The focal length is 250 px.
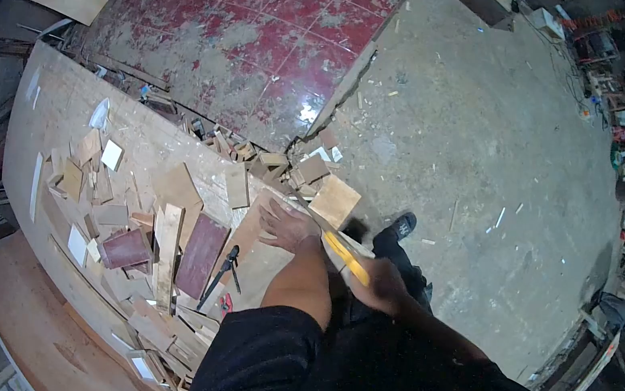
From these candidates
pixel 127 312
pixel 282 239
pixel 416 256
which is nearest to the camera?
pixel 282 239

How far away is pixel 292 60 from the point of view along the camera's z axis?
112.9 cm

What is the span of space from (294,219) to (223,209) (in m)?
0.209

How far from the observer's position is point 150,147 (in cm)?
62.4

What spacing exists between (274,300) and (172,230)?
0.477 metres

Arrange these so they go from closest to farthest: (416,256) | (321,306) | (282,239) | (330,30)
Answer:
(321,306)
(282,239)
(330,30)
(416,256)

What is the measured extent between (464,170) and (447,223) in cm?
34.3

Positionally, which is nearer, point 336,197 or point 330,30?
point 336,197

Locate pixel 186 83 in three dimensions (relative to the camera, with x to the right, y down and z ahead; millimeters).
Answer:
(-711, -651, 1171)

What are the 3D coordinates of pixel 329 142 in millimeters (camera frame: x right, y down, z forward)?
(88, -285, 1294)

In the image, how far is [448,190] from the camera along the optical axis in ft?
4.292

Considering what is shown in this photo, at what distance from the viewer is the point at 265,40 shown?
3.645 ft

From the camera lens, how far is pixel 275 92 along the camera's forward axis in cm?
116.4

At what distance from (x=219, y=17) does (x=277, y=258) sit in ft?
4.494

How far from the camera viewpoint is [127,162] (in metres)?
0.629

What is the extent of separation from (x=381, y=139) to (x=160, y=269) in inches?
46.94

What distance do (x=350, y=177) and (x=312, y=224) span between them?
0.795 meters

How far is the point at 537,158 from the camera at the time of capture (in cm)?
127.5

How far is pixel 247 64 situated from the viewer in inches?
44.93

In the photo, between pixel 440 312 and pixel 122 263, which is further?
pixel 440 312

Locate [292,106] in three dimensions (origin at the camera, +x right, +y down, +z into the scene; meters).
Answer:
(-0.100, -0.442, 1.172)

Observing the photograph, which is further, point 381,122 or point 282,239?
point 381,122

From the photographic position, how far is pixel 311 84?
3.771 ft
